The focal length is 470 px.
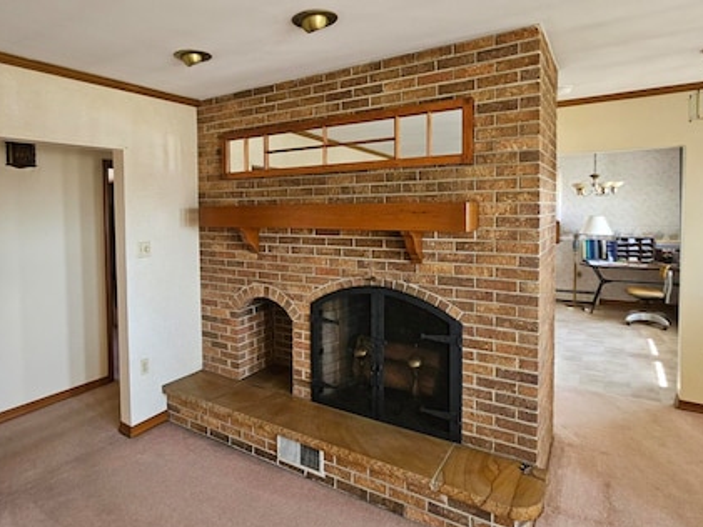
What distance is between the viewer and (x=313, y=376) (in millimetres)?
3096

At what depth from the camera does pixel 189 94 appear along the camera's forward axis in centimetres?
317

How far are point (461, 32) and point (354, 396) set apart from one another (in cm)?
214

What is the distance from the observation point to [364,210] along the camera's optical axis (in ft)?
8.41

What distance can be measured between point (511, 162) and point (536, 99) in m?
0.31

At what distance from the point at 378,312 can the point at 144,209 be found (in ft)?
5.55

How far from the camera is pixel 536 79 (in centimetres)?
230

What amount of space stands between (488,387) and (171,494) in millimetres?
1769

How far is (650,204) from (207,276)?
7.27 meters

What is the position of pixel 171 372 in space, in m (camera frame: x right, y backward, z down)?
(-1.32, -3.34, 0.79)

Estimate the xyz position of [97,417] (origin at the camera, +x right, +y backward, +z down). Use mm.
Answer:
(-1861, -3313, 1124)

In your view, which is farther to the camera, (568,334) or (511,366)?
(568,334)

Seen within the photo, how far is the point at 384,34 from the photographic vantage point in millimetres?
2239

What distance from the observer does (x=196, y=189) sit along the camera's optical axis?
3.45m

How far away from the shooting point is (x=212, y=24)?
1976mm

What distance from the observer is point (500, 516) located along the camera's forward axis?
87.6 inches

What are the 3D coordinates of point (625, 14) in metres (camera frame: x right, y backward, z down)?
(1.18, -2.17, -1.10)

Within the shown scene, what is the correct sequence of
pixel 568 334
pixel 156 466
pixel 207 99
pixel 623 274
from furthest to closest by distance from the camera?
pixel 623 274 > pixel 568 334 > pixel 207 99 > pixel 156 466

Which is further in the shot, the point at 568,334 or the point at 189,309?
the point at 568,334

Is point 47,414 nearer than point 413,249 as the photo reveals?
No

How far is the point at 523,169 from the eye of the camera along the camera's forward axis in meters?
2.39

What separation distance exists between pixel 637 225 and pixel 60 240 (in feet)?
26.6

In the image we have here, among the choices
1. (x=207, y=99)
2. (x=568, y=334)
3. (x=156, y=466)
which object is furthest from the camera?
(x=568, y=334)
